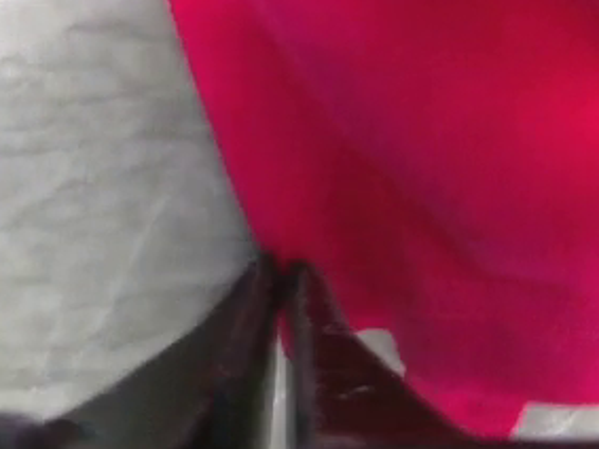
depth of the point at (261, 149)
Roughly 13.3 centimeters.

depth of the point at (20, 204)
Roughly 13.2 centimeters.

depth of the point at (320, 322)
Roughly 11.1 centimeters.

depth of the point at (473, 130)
Roughly 11.8 centimeters.

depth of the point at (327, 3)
Roughly 11.0 centimeters.

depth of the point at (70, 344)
Roughly 15.0 centimeters.

